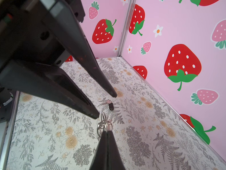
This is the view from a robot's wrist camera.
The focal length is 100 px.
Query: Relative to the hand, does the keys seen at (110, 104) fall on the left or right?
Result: right
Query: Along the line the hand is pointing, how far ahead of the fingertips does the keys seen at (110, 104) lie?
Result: 320 mm
